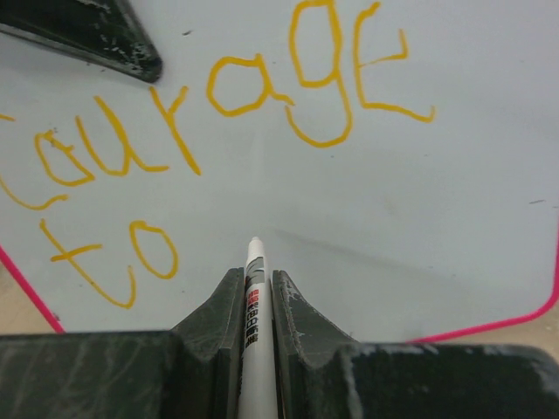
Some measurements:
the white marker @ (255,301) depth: 117 mm
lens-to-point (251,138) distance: 202 mm
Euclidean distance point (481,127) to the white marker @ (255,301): 164 mm
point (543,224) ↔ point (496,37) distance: 121 mm
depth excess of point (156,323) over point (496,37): 66 mm
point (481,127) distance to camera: 207 mm
